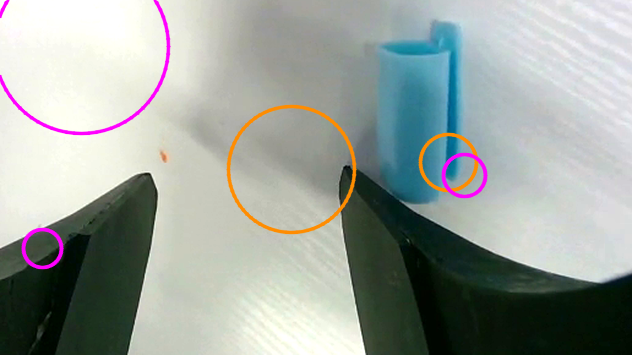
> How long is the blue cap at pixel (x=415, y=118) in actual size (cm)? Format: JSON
{"answer_cm": 4.5}
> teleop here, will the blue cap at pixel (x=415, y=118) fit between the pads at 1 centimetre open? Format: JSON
{"answer": false}
